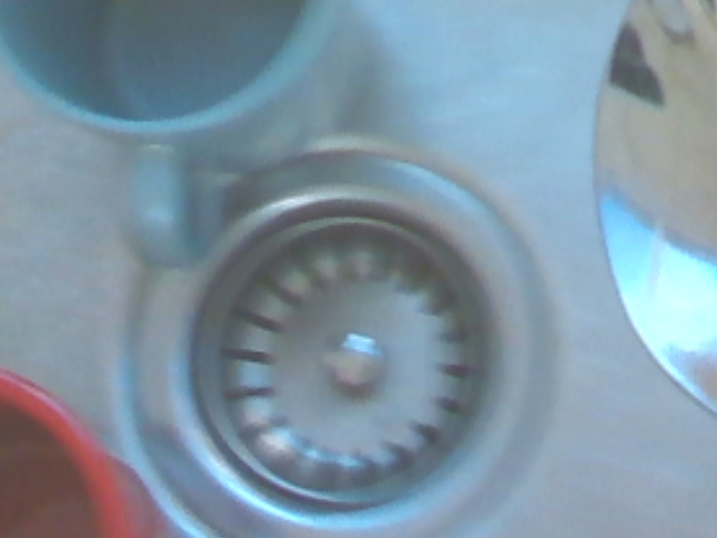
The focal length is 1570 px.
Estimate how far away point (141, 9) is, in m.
0.452
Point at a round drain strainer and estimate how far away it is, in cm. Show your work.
Position in the image: (340, 363)
Opposite edges: (195, 360), (485, 360)
Size in pixels = 485 - 195 = 290 px
True size: about 8.0 cm
Distance from the camera = focal length * true size / size in pixels = 1570 * 8.0 / 290 = 43.3 cm
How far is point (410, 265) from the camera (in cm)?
44.0
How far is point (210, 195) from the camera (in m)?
0.418
